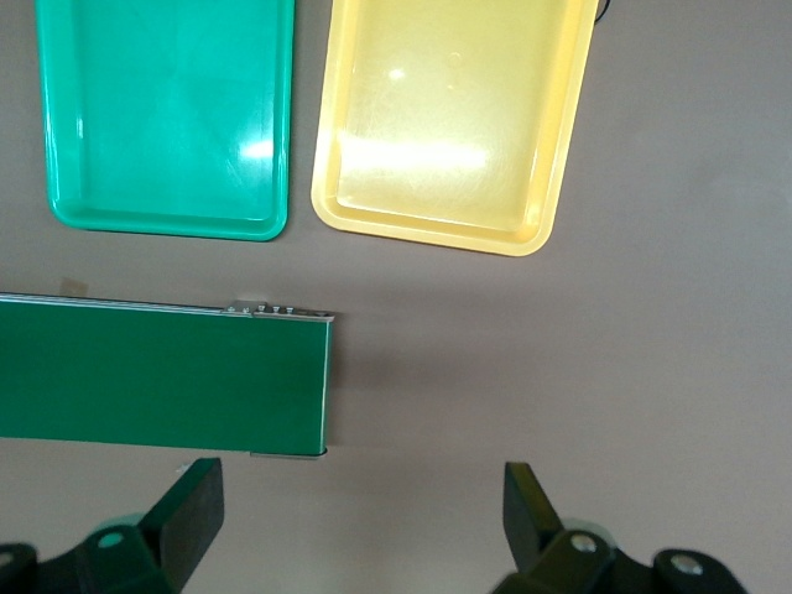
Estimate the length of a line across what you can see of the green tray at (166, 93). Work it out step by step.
Actual size ≈ 25.2 cm
Edge pixels: (43, 120), (288, 120)
Size in pixels = 288 − 43 = 245 px
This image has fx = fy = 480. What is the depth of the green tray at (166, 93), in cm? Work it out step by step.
Depth = focal length × actual size ÷ size in pixels = 480 × 25.2 ÷ 245 = 49.4 cm
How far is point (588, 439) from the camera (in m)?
0.605
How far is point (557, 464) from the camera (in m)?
0.610
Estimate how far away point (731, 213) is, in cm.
55.7
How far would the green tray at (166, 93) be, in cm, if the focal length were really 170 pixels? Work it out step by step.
Depth = focal length × actual size ÷ size in pixels = 170 × 25.2 ÷ 245 = 17.5 cm
